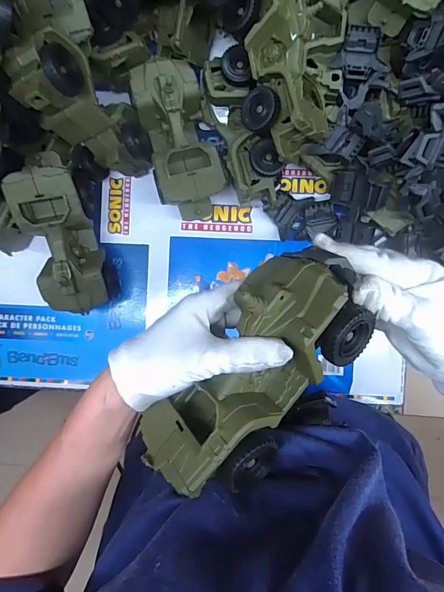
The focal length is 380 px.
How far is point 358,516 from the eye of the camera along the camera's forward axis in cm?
23.9

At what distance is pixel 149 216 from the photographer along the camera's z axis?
1.725 feet

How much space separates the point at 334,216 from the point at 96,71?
0.348 metres

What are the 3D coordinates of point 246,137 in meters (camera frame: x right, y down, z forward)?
(0.029, -0.186, 0.446)

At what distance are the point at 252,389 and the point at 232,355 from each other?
4.7 centimetres

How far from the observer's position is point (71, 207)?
427 mm

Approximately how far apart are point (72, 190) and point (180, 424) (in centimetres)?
29.6

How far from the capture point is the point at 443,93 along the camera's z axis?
0.418 m

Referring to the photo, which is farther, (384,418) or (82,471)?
(384,418)

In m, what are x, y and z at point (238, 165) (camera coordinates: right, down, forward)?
(0.019, -0.155, 0.450)

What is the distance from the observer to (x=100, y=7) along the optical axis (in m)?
0.423

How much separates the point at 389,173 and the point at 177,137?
25.5cm

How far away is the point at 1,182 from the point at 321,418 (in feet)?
1.351

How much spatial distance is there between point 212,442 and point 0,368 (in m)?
0.424

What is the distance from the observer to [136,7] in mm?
427

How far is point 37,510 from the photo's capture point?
28.0 centimetres

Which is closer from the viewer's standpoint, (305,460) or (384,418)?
(305,460)

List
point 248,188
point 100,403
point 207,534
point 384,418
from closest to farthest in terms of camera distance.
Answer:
point 207,534 → point 100,403 → point 384,418 → point 248,188

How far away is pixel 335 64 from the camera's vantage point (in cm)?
45.3

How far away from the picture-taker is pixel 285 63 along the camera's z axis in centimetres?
42.1

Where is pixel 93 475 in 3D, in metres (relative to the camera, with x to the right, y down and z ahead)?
(-0.100, 0.140, 0.296)

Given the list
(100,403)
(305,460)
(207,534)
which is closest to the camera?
(207,534)

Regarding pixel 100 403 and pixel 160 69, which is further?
pixel 160 69
